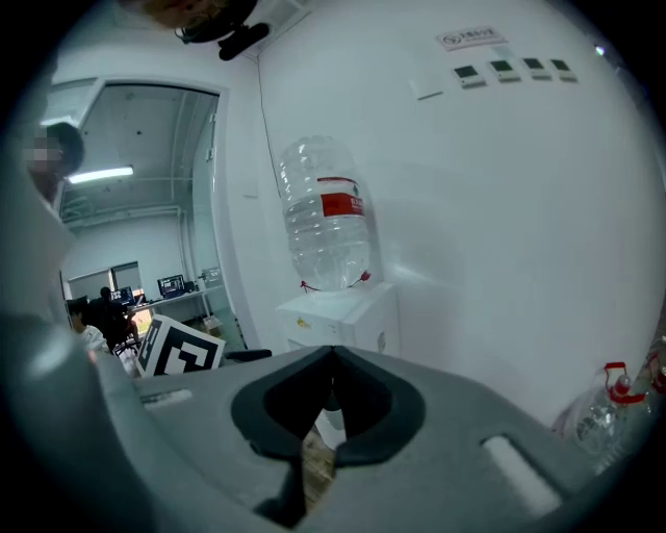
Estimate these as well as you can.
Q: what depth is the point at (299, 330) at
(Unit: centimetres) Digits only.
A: 42.1
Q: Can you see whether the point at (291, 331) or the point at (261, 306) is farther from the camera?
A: point at (261, 306)
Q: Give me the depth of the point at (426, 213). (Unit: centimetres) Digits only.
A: 42.4
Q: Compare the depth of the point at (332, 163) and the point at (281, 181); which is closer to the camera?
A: point at (332, 163)
